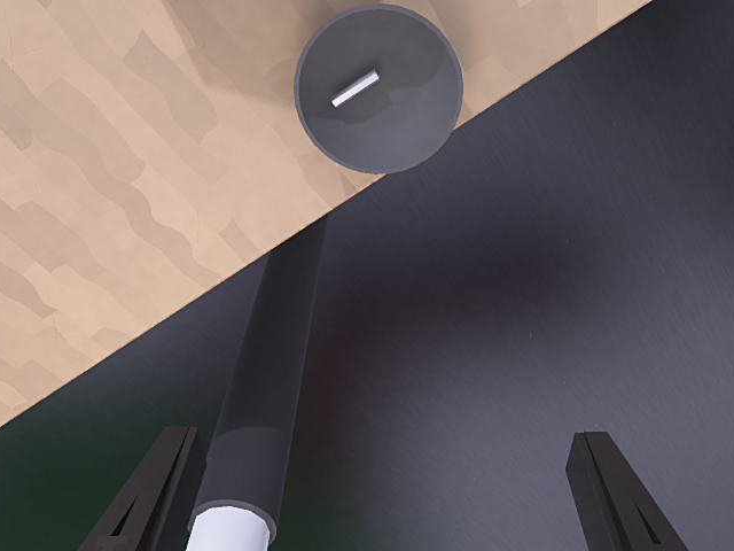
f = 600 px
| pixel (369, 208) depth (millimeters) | 1186 |
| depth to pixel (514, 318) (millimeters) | 1326 |
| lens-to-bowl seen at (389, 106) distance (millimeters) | 386 |
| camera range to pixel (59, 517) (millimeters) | 1743 |
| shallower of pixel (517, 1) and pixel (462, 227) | pixel (517, 1) |
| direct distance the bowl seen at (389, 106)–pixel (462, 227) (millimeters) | 839 |
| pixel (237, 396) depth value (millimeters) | 708 |
